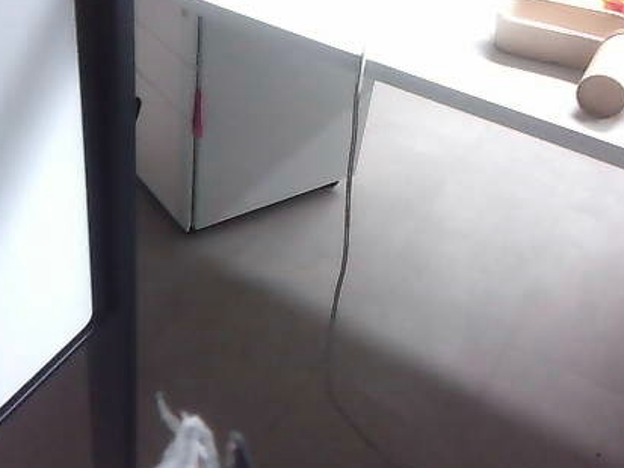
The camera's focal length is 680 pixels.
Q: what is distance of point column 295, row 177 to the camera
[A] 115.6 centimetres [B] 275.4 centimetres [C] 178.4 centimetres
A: C
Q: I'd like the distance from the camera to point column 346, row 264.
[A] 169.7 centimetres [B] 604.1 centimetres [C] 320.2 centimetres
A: A
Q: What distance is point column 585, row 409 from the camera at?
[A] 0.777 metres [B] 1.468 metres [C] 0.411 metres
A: B
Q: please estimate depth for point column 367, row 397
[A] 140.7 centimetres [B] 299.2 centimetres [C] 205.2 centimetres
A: A
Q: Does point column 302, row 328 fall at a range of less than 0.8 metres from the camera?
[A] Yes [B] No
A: B
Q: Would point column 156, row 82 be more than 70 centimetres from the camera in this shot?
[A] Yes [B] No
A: A
